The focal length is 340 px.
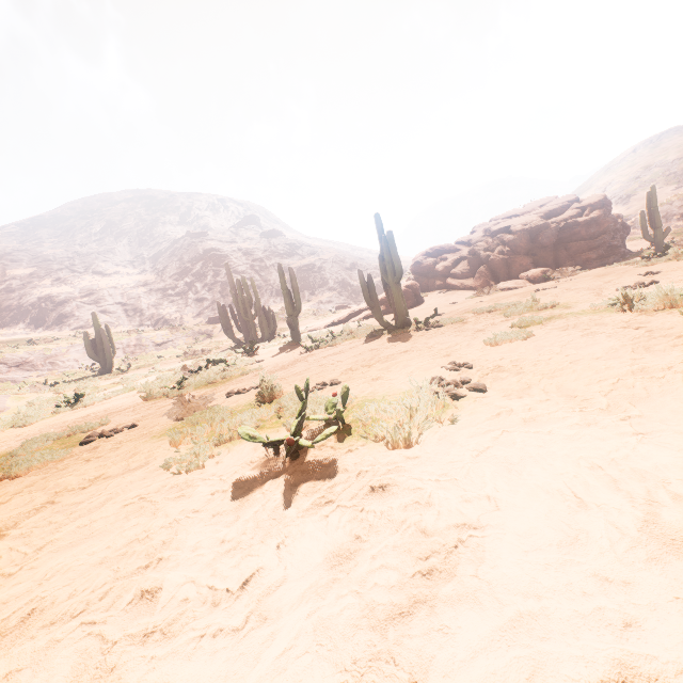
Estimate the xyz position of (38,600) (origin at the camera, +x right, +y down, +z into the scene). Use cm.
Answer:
(-174, 149, 196)

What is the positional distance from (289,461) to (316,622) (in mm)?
1733

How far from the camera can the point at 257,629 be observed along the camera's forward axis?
1.44m

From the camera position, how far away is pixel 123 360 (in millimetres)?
27562

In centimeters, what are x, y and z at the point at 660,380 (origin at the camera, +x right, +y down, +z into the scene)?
(272, 33, 292)

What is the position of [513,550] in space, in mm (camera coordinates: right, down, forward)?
(778, 942, 1542)

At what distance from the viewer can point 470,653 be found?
1.17 metres

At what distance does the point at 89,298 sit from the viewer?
52906mm

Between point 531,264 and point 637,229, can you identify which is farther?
point 637,229

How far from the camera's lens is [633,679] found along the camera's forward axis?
0.98m

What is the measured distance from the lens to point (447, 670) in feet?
3.71

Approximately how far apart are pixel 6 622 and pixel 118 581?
0.57 metres

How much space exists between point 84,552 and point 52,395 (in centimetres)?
1688

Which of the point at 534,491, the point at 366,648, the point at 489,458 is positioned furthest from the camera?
the point at 489,458

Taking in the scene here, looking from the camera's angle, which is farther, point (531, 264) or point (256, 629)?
point (531, 264)

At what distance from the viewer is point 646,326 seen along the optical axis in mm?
4684

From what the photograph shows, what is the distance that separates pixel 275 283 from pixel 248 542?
5390cm

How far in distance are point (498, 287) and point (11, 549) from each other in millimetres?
17286

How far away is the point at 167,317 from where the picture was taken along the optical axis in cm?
4850

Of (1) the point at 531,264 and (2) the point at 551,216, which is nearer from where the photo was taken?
(1) the point at 531,264

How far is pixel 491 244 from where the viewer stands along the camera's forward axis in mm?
20438

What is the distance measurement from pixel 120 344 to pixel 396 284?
94.2ft

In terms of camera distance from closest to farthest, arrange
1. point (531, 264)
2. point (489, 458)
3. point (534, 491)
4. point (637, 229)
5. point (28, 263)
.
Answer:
point (534, 491) < point (489, 458) < point (531, 264) < point (637, 229) < point (28, 263)
